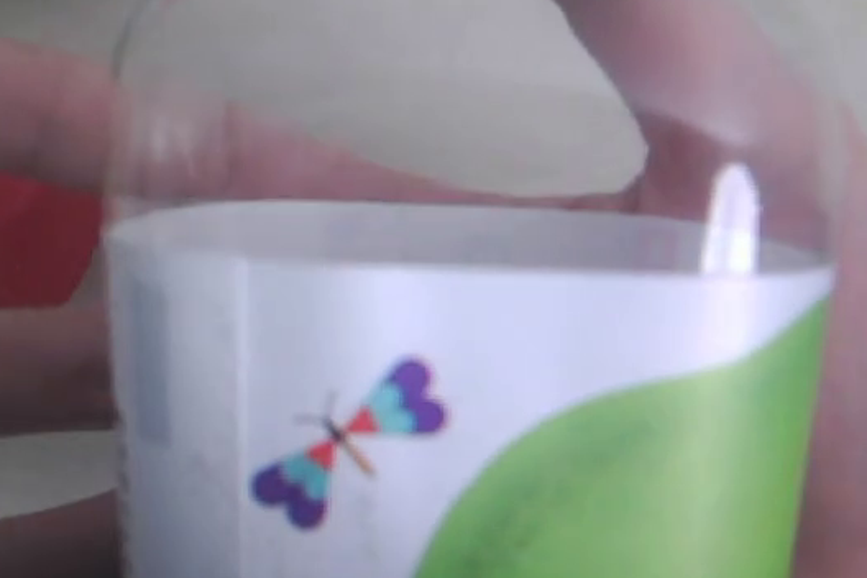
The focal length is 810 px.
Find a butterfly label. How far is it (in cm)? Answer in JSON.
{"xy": [399, 408], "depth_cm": 5.5}
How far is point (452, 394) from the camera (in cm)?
5.5
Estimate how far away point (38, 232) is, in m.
0.176
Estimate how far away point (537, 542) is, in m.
0.056
